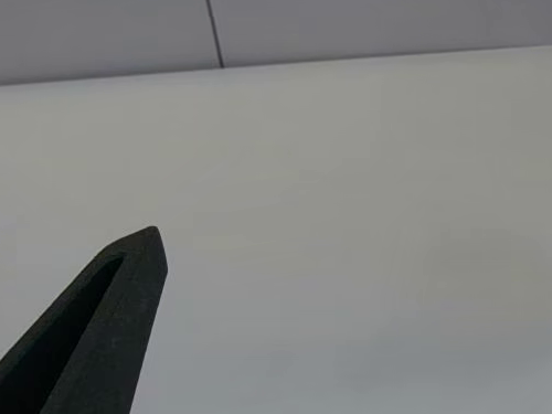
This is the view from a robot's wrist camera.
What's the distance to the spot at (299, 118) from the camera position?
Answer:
Estimated at 0.622 meters.
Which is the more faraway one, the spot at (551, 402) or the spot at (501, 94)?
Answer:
Farther: the spot at (501, 94)
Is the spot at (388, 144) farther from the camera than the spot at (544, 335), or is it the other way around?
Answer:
The farther one is the spot at (388, 144).
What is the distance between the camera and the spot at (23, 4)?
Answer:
About 0.730 meters.
